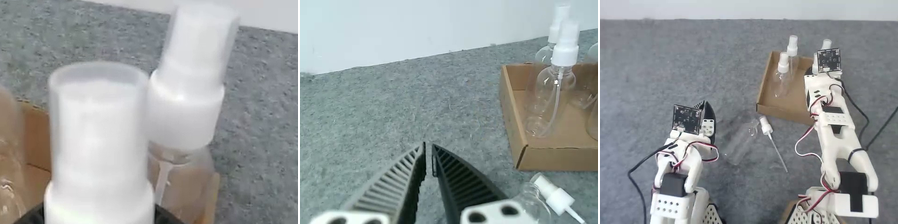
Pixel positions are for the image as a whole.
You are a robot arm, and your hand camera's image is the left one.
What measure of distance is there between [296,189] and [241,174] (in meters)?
0.038

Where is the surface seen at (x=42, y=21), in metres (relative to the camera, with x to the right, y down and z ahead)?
(-0.111, -0.094, 0.415)

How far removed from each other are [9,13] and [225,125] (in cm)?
25.5

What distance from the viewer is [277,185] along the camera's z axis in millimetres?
281

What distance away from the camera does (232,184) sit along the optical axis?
27.8cm

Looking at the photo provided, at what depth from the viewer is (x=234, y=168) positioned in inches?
11.30

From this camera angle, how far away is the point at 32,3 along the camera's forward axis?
433 millimetres

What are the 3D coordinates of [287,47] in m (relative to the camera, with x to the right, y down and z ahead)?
(0.127, -0.060, 0.382)

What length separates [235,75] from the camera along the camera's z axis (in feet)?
1.151

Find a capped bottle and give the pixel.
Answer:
(99, 166)

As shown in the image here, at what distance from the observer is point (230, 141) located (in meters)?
0.302

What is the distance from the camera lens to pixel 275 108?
32.8 cm

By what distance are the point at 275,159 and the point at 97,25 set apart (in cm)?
23.2

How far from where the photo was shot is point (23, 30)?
1.314 feet
